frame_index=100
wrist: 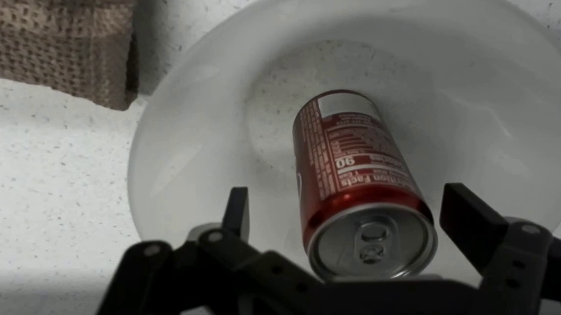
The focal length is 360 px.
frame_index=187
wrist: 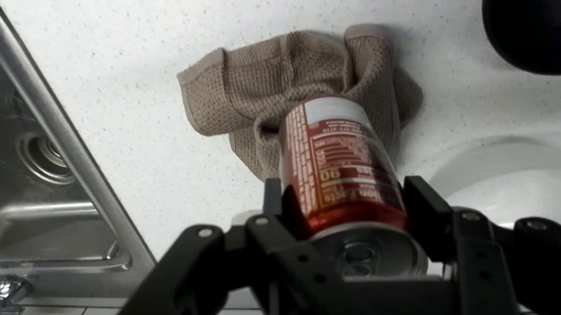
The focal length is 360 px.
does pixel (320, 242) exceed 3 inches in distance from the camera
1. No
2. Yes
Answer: 2
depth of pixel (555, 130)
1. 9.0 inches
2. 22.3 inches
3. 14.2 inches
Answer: 3
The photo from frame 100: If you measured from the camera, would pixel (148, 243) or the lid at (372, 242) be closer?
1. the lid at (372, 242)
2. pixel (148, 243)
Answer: 2
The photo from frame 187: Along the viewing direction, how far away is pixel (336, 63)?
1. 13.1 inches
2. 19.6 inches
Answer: 1
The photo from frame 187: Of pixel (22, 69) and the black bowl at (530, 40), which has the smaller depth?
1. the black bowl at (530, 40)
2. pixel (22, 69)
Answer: 1
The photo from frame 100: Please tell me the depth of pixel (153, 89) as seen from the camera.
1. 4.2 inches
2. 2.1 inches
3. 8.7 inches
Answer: 3
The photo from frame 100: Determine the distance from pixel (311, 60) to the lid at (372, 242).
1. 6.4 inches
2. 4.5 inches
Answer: 2
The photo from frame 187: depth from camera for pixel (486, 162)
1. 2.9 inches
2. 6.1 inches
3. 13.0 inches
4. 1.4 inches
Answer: 3
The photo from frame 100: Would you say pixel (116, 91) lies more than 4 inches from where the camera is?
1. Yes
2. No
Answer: 1
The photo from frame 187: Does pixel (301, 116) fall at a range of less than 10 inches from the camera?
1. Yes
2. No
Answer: 1
